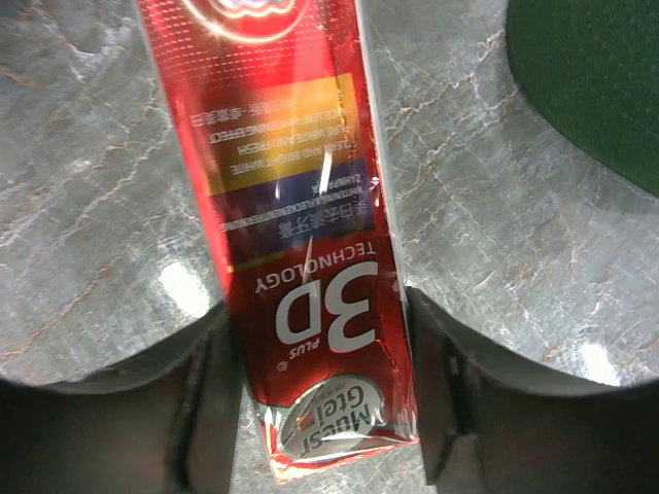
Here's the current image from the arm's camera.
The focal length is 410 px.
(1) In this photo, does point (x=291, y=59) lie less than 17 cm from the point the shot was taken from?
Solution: yes
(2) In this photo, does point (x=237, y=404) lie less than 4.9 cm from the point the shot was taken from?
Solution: no
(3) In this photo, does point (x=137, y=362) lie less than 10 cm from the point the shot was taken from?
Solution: yes
